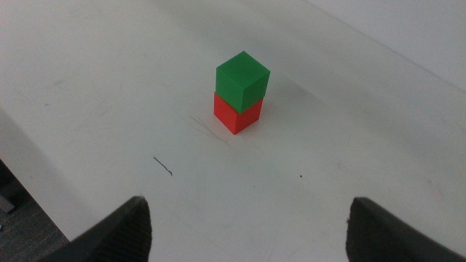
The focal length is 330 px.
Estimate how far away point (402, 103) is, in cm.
55.2
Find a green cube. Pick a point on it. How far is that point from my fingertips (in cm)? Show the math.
Where the fingertips would meet: at (248, 221), depth ≈ 11.9 cm
Green cube: at (243, 75), depth ≈ 40.9 cm
Ahead = object depth − fingertip depth = 40.9 − 11.9 = 29.0 cm
Right of the fingertips ≈ 1.2 cm
Down from the fingertips ≈ -10.3 cm
Distance = √(ahead² + right² + down²) = √(29.0² + 1.2² + (-10.3)²) = 30.8 cm
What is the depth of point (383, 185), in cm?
45.7
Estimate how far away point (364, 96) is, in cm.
55.3
